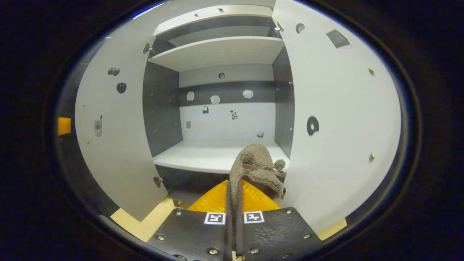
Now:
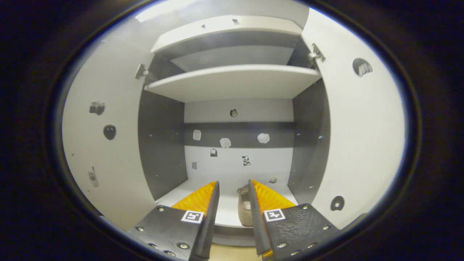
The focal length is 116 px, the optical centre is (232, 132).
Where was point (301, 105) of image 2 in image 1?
[277, 66]
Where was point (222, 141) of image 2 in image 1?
[212, 98]
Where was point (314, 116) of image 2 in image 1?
[285, 70]
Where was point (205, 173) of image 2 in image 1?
[198, 130]
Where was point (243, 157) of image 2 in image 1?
[231, 111]
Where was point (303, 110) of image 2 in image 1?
[278, 69]
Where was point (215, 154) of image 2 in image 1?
[207, 111]
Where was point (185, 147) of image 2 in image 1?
[180, 108]
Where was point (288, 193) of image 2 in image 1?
[275, 146]
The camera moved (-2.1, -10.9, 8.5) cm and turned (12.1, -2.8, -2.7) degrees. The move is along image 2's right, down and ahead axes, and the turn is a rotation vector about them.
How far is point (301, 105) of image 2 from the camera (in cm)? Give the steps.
Match in image 1: (277, 66)
Lens distortion: too large to triangulate
Depth by eye ~ 34.3 cm
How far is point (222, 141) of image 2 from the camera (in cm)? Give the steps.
Match in image 1: (212, 98)
Lens distortion: too large to triangulate
Depth by eye ~ 48.7 cm
